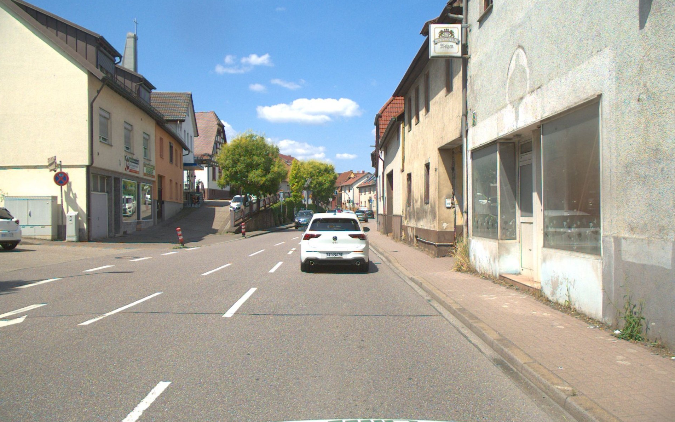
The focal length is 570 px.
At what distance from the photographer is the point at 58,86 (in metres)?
24.7

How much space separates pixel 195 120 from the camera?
5995cm

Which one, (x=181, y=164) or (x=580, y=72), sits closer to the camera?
(x=580, y=72)

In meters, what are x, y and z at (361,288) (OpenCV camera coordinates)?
(0.47, 1.44, 11.18)

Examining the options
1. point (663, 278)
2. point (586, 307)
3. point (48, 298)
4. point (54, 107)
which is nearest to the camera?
point (663, 278)

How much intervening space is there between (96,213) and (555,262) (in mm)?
23352

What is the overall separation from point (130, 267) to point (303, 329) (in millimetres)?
10076

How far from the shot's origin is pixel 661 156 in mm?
5655

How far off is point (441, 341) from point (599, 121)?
10.5 feet

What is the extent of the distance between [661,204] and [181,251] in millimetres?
19365

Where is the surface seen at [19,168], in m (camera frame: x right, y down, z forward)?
(-13.70, -1.75, 24.74)

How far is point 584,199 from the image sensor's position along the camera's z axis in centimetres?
739

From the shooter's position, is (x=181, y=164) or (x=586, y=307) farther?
(x=181, y=164)

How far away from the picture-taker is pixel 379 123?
36141 mm

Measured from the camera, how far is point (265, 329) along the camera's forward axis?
24.1ft

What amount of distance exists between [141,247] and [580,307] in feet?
67.0

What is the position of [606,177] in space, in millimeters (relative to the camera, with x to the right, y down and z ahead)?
(3183, -378, 6727)

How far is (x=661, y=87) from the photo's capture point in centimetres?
564

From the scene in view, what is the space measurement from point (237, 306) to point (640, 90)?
613 cm

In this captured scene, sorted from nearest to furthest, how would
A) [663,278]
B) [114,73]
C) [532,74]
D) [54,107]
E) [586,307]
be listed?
[663,278] → [586,307] → [532,74] → [54,107] → [114,73]

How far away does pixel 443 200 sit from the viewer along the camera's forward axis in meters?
16.6

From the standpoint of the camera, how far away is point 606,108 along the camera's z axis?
264 inches
